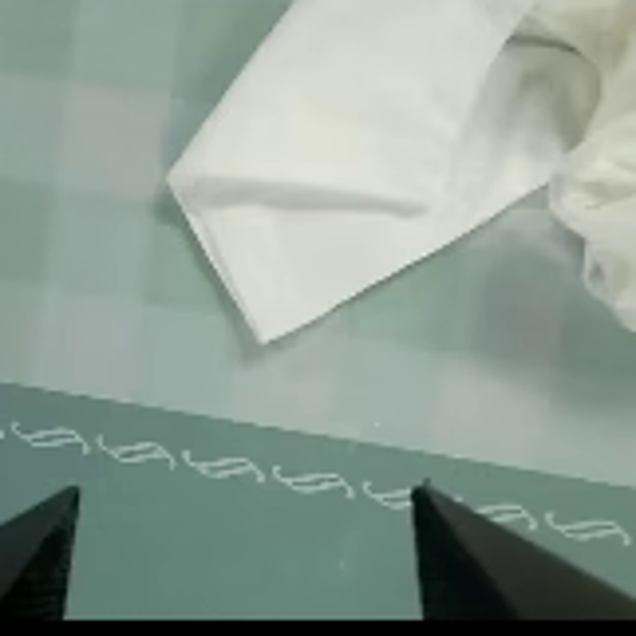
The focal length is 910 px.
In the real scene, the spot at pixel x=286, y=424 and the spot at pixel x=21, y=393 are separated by 0.11 m, point to point.
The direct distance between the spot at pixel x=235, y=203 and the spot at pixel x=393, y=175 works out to 0.06 m.
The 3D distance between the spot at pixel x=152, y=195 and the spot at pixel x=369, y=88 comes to 0.09 m.
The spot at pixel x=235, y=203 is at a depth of 0.36 m.
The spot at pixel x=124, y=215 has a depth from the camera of 0.36 m.
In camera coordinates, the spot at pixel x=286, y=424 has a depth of 0.37 m.
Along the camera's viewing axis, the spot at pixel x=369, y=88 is 0.35 m out.
